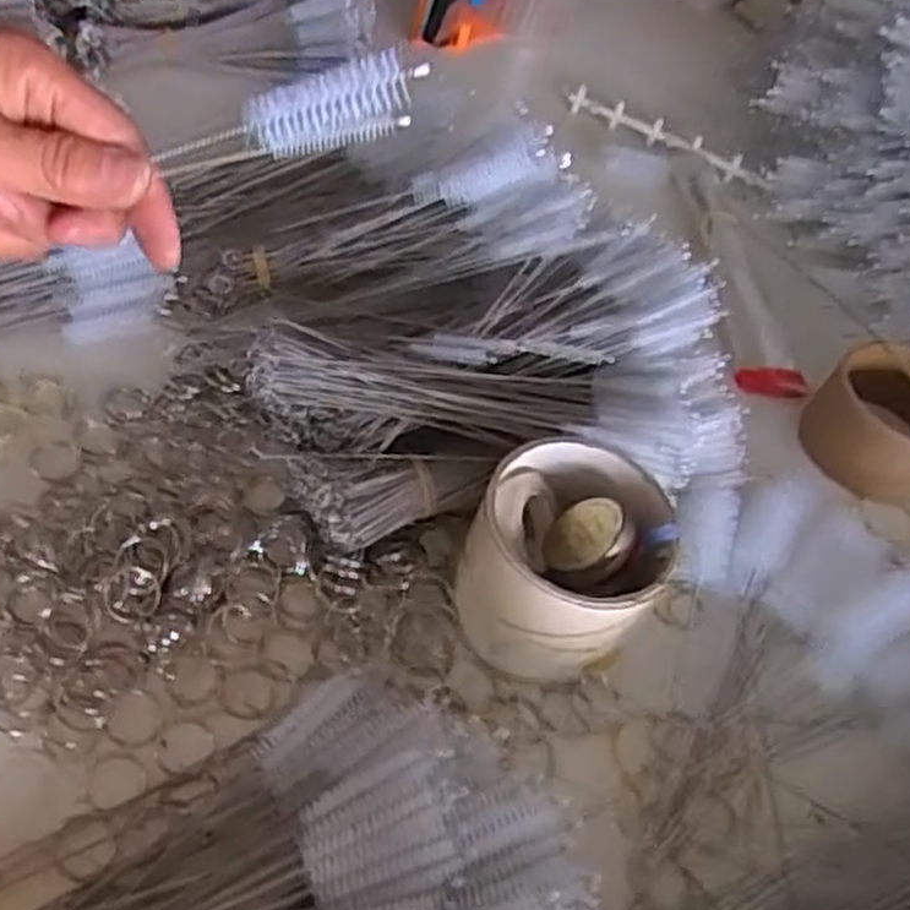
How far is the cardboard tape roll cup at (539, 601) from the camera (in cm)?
41.3
